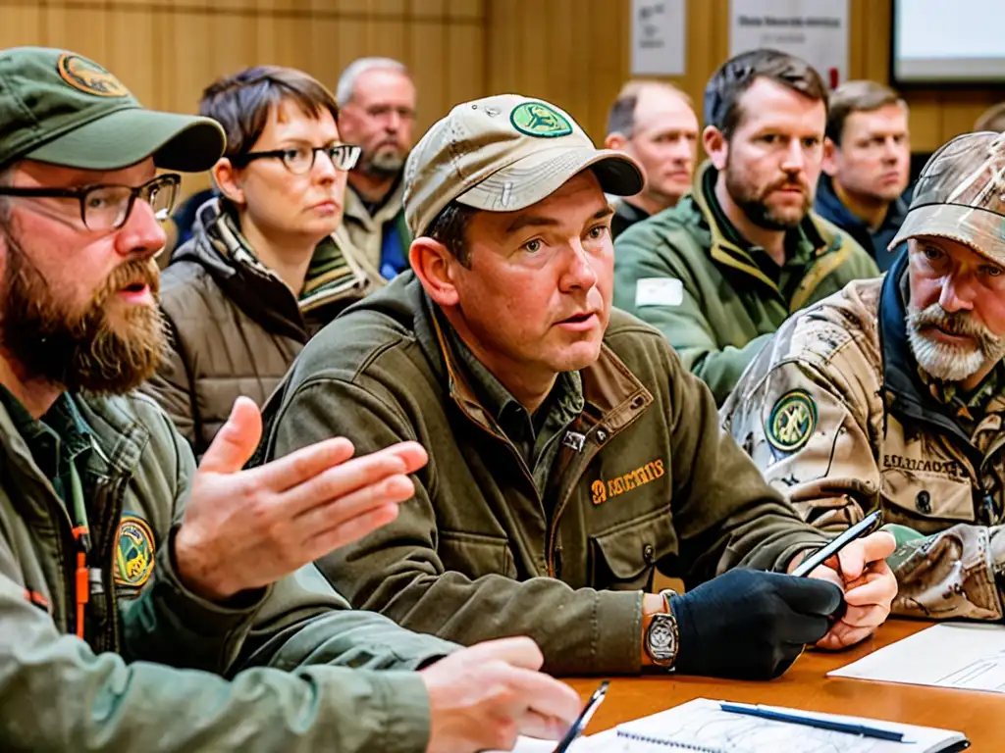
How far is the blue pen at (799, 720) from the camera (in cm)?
181.0
